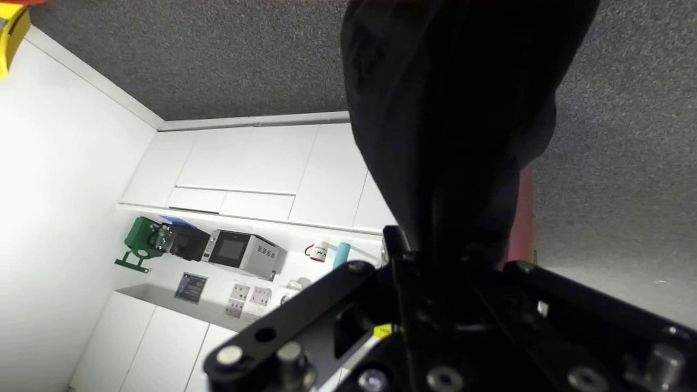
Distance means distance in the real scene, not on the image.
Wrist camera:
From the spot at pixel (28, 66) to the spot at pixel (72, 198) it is 0.96 m.
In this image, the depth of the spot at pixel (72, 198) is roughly 2.85 m.
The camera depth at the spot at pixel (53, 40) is 2.68 m.
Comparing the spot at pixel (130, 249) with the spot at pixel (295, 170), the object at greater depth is the spot at pixel (130, 249).
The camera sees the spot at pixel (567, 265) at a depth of 4.13 m.
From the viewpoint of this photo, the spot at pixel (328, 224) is 2.10 m away.
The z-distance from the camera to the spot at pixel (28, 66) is 2.56 m.
